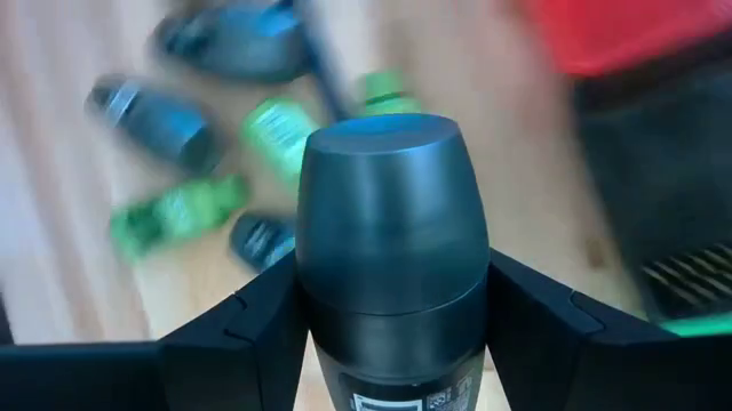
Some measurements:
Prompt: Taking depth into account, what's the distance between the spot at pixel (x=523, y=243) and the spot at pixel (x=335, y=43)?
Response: 16.7 cm.

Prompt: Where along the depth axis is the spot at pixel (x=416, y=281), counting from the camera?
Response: 6.9 cm.

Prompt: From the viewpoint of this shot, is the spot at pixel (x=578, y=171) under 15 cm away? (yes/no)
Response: No.

